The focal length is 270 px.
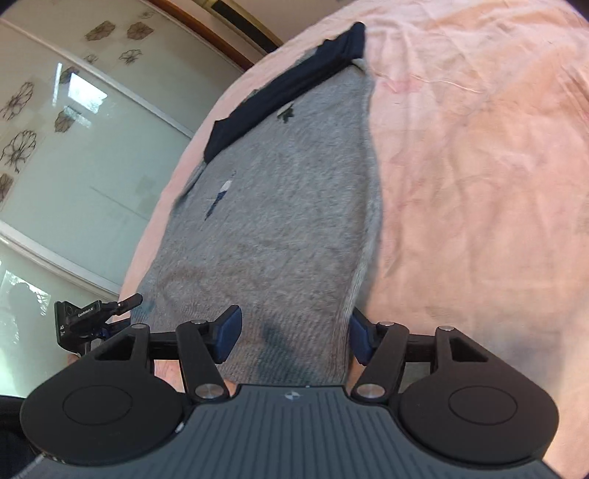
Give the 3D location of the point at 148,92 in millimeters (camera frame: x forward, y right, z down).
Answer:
(973, -656, -704)

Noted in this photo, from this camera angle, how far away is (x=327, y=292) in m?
0.153

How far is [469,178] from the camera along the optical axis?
5.08 inches

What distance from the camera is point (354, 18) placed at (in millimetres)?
411

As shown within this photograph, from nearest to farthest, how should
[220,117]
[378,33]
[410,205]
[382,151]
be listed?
[410,205] → [382,151] → [378,33] → [220,117]

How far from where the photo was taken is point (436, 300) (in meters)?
0.117

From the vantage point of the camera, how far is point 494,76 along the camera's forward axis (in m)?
0.137

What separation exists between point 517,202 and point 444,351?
9.1 cm

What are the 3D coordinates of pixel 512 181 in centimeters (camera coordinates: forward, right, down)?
(10.7, 11.6, -3.5)

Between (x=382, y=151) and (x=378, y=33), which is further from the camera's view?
(x=378, y=33)

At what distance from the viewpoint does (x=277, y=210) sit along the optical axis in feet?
0.757

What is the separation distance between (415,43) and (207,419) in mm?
360

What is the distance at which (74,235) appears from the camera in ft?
2.370

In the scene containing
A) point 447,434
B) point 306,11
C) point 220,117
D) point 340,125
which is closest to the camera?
point 447,434

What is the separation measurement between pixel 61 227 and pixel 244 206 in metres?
0.849

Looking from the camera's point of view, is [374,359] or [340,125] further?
[340,125]

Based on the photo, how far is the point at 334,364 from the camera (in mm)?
125

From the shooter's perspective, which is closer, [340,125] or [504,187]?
[504,187]

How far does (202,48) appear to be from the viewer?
1.223 m

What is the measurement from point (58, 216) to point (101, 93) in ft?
1.811

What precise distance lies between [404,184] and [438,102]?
0.275 feet

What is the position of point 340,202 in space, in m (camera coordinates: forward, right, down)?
(0.186, 0.033, -0.031)

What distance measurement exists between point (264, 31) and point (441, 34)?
1.262 metres
